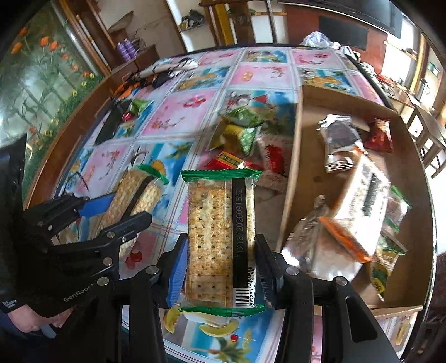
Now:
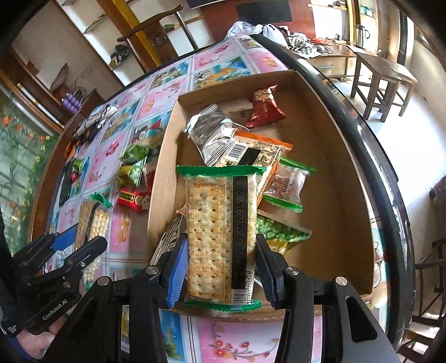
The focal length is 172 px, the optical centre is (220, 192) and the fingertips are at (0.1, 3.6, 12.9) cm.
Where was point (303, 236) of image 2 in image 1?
[402, 252]
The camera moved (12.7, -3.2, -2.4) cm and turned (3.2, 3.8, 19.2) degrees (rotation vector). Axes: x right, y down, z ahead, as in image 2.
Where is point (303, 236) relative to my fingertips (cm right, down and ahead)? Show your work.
In image 1: (402, 252)
Lens distortion: too large to triangulate
Depth ≈ 12.5 cm
Right of the camera ≈ 6.9 cm
Down from the camera ≈ 3.6 cm
From the fingertips = (right, down, depth) - fingertips = (6.9, 3.6, 12.5) - (0.1, 3.6, 12.9) = (6.8, 0.0, -0.4) cm
Between the fingers? no
